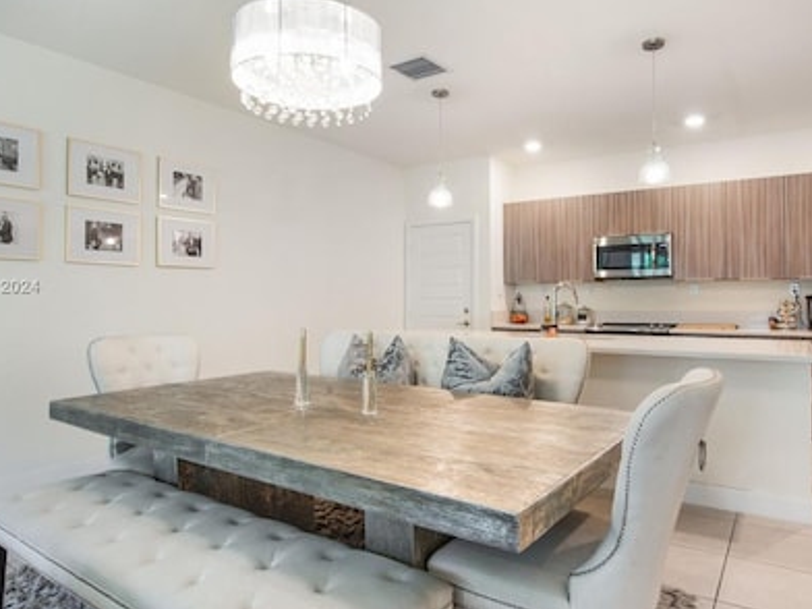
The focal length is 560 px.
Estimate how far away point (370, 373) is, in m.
2.051
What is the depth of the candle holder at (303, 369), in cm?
214.1
